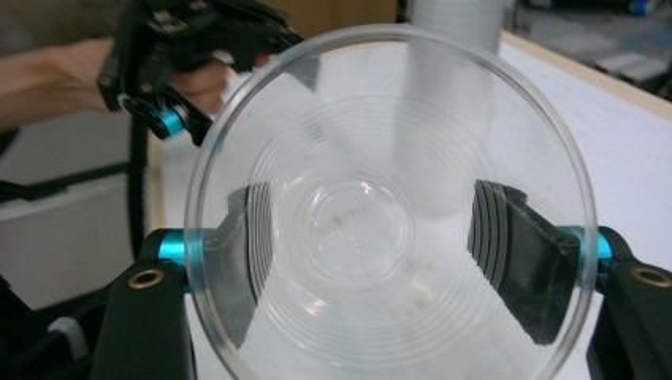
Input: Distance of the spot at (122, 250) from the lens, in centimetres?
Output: approx. 124.7 cm
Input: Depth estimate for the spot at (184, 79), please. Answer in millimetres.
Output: approx. 248 mm
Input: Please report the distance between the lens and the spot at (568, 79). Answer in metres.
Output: approx. 0.412 m
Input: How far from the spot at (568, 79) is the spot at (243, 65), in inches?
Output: approx. 15.1 in
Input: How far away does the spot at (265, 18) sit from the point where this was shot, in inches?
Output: approx. 10.1 in
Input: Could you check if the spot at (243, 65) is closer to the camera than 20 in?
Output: yes
